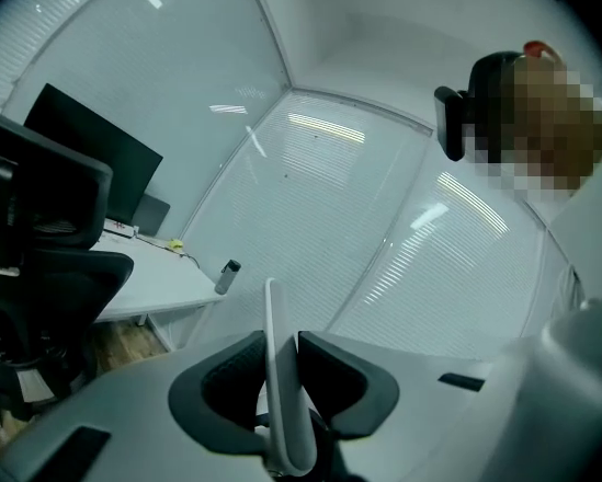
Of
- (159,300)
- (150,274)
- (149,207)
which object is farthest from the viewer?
(149,207)

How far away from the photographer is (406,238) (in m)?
0.806

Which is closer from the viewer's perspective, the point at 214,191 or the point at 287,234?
the point at 287,234

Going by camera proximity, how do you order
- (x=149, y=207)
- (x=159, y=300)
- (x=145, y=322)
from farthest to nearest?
(x=145, y=322) → (x=149, y=207) → (x=159, y=300)

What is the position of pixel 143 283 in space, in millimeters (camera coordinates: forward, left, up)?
(470, 611, -160)

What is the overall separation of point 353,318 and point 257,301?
1.711ft

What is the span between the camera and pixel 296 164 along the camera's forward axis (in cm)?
100.3

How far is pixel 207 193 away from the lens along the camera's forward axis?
108.5cm

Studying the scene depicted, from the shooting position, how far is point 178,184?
85.6 centimetres

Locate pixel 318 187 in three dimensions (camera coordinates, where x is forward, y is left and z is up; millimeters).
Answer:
(945, -104, 309)

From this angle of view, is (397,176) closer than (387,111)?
Yes

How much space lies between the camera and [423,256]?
2.523 ft

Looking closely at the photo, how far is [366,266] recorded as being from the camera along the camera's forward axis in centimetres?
81.2

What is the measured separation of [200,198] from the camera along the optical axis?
1.063 m

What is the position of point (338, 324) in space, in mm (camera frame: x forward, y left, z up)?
(774, -194, -421)

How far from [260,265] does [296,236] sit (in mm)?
264

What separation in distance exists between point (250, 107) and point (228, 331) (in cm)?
153.8

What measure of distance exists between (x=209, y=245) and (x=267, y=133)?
3.036 ft

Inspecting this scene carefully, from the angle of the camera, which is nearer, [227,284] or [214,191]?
[227,284]

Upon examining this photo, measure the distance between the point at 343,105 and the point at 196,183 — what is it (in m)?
1.219

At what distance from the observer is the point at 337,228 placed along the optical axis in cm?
87.8

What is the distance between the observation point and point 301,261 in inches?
34.42

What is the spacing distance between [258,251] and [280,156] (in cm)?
65.1
